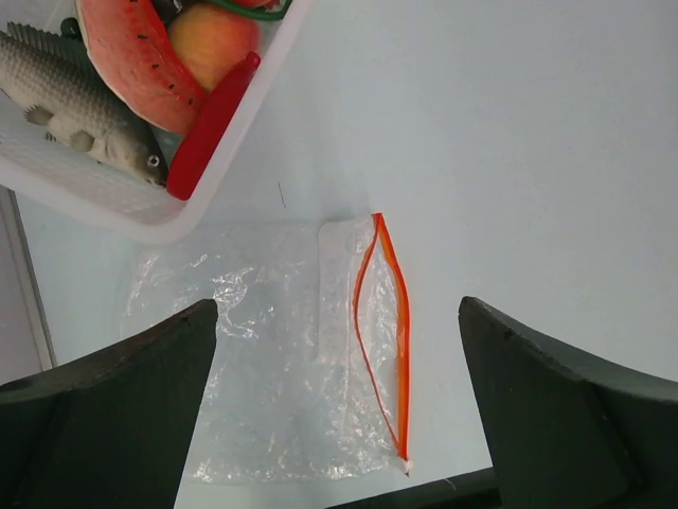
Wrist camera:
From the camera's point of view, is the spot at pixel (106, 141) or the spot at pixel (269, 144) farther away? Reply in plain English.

The spot at pixel (269, 144).

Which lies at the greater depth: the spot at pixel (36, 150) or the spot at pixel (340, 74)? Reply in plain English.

Farther: the spot at pixel (340, 74)

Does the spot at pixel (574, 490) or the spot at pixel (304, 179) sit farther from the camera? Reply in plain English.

I think the spot at pixel (304, 179).

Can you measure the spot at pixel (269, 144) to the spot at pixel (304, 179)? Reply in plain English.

About 4.7cm, straight-line.

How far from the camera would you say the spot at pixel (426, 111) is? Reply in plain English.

Roughly 40.7cm.

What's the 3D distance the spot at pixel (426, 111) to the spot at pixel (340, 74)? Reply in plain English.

Estimated: 9.1cm.

